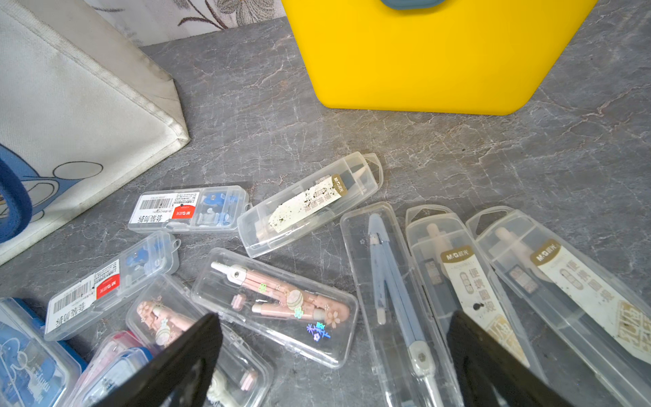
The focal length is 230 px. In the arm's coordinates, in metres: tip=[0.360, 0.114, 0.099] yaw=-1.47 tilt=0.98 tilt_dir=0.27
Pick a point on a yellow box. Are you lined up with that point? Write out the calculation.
Yellow box: at (462, 55)
Going straight down, the gripper lands at: (358, 329)
Offset right in the image ≈ 0.093 m
Offset up in the image ≈ 0.167 m
Image right, in the arm's axes = (cos(yaw), sin(yaw)) = (cos(-1.47), sin(-1.47)) = (0.101, -0.995)
Image up, in the arm's axes = (-sin(yaw), cos(yaw)) = (0.995, 0.101)
Move = offset right × image right + offset up × image up = 0.093 × (0.101, -0.995) + 0.167 × (0.995, 0.101) = (0.176, -0.076) m
Target = tip + move = (0.360, 0.114) + (0.176, -0.076) = (0.536, 0.038) m
Length of the move = √(0.176² + (-0.076)²) = 0.192 m
Lined up (within 0.02 m)? 0.192 ≥ 0.02, so no
